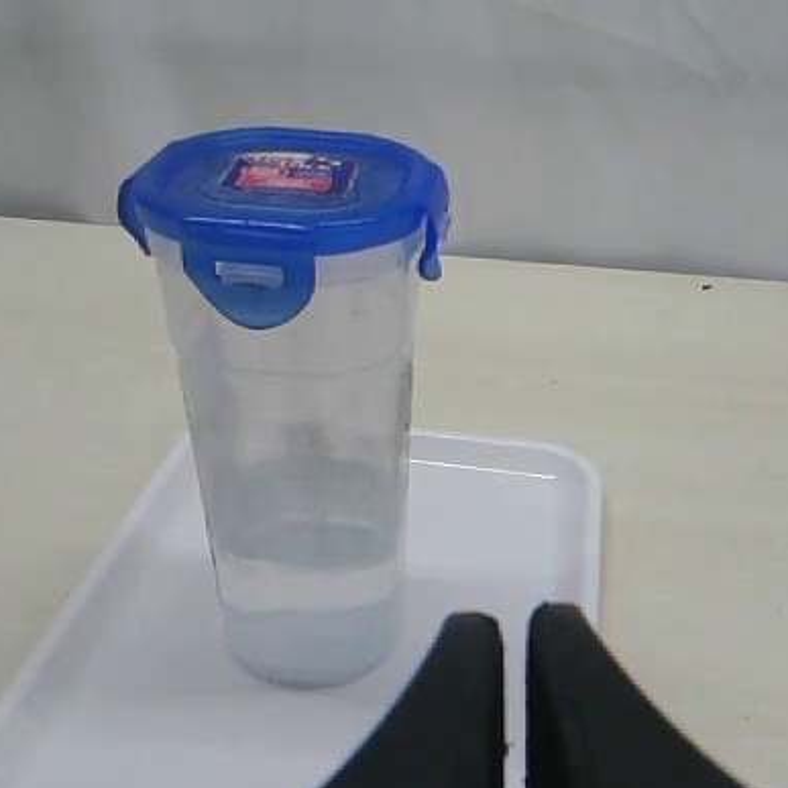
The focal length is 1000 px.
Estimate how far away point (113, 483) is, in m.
0.474
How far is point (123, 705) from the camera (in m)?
0.364
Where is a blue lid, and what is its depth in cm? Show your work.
Pixel: (279, 198)
Opposite edges: (127, 228), (446, 228)
Size in pixels = 446 - 127 = 319 px
Physical size ≈ 8.8 cm
Depth = focal length × physical size / size in pixels = 1000 × 8.8 / 319 = 27.6 cm
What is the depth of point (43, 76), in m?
0.680
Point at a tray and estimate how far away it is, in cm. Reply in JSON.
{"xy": [135, 758], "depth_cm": 34.5}
